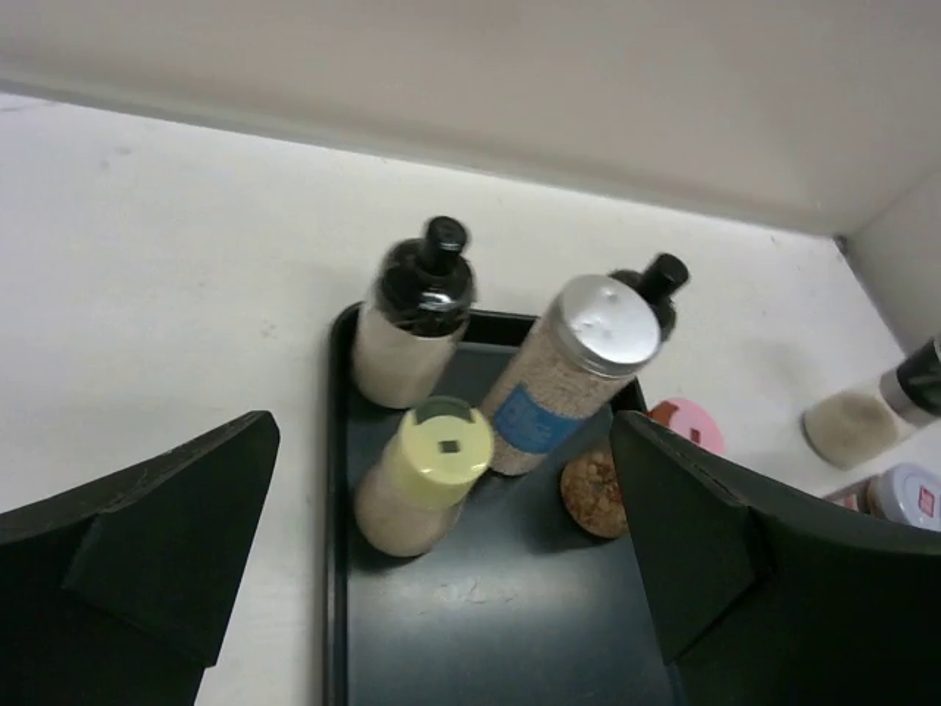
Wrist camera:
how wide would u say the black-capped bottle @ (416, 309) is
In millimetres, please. 58 mm
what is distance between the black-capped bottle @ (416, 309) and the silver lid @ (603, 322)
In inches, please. 3.9 in
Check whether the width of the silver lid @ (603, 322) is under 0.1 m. yes
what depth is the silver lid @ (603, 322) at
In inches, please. 11.5 in
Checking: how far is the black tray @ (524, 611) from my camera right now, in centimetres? 35.1 cm
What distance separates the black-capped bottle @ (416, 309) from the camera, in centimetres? 31.6 cm
